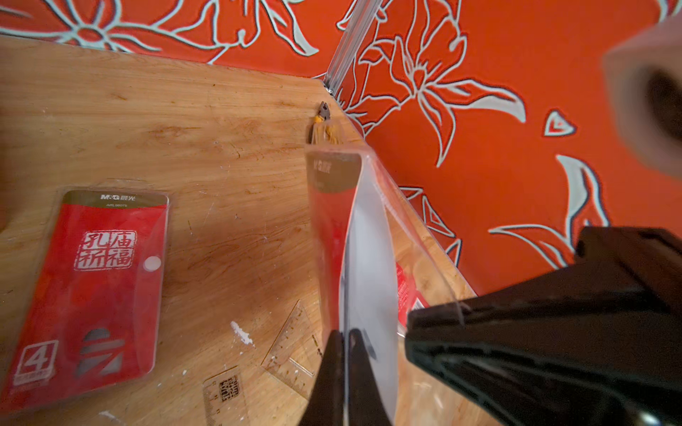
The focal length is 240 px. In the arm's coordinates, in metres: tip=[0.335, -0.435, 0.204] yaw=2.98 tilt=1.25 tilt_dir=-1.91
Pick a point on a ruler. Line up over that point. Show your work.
Ruler: at (221, 388)
Spot straight below the gripper: (246, 394)
Gap right in the image ≈ -0.023 m
Gap up in the image ≈ 0.003 m
Image right, in the arm's axes = (cos(yaw), sin(yaw)) = (cos(2.98), sin(2.98)) = (-0.987, 0.161)
Image up, in the arm's axes = (-sin(yaw), cos(yaw)) = (-0.161, -0.987)
Move = gap right × image right + gap up × image up = -0.023 × (-0.987, 0.161) + 0.003 × (-0.161, -0.987) = (0.022, -0.007) m
Target = tip + move = (0.335, -0.435) + (0.022, -0.007) = (0.357, -0.442) m
Length of the move = √(0.022² + (-0.007)²) = 0.023 m
Lined up before the move (within 0.02 m)? 0.023 ≥ 0.02, so no
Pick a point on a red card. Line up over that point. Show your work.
Red card: at (86, 347)
Spot straight below the gripper: (246, 394)
Gap right in the image ≈ -0.124 m
Gap up in the image ≈ 0.020 m
Image right, in the arm's axes = (cos(yaw), sin(yaw)) = (cos(2.98), sin(2.98)) = (-0.987, 0.161)
Image up, in the arm's axes = (-sin(yaw), cos(yaw)) = (-0.161, -0.987)
Move = gap right × image right + gap up × image up = -0.124 × (-0.987, 0.161) + 0.020 × (-0.161, -0.987) = (0.119, -0.040) m
Target = tip + move = (0.335, -0.435) + (0.119, -0.040) = (0.454, -0.475) m
Length of the move = √(0.119² + (-0.040)²) = 0.126 m
Lined up before the move (within 0.02 m)? 0.126 ≥ 0.02, so no
